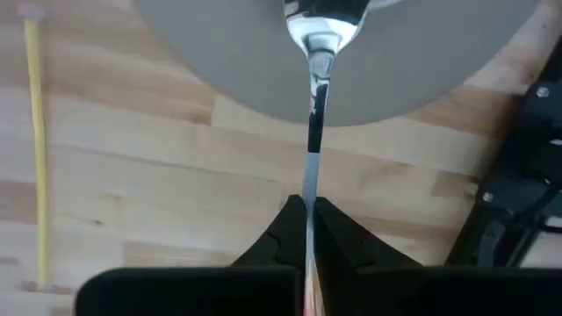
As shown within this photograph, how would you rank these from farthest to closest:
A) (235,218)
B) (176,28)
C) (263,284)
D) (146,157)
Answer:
1. (235,218)
2. (146,157)
3. (176,28)
4. (263,284)

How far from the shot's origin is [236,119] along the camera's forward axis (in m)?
0.260

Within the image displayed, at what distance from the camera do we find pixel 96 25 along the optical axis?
0.224 metres

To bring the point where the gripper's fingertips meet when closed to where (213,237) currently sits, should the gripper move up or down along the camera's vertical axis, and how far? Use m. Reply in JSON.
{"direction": "down", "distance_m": 0.065}

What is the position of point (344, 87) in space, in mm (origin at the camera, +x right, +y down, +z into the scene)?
(57, -64, 256)

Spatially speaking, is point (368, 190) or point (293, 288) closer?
point (293, 288)

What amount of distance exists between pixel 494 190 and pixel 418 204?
0.072 metres

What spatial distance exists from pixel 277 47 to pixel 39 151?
23.2 cm

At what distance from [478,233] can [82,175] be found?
1.345 ft

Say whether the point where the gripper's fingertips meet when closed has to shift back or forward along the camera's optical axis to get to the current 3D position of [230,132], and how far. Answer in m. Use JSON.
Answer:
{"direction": "forward", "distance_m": 0.155}

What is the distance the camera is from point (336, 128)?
27.0cm

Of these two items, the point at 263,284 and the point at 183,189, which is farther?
the point at 183,189

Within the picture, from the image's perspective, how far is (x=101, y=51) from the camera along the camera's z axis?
0.231 meters

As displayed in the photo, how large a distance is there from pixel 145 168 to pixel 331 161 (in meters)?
0.179

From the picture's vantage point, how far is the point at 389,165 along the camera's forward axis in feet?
0.948

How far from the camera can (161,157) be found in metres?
0.268

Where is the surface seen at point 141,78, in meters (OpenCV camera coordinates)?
(-0.118, -0.068, 0.241)

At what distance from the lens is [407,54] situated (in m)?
0.249

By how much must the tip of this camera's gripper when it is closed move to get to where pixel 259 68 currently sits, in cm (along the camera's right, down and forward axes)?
(-2.9, -9.6, 13.6)

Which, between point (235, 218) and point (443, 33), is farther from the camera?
point (235, 218)

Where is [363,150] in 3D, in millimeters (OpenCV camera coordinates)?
(81, -9, 281)

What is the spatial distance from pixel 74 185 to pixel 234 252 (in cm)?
17.1

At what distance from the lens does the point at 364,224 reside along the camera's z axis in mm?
314

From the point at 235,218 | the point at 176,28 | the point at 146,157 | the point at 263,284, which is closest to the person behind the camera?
the point at 263,284

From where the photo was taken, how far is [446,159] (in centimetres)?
29.1

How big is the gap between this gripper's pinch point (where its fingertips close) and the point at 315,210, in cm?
1.5

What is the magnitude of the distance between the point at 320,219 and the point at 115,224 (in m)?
0.277
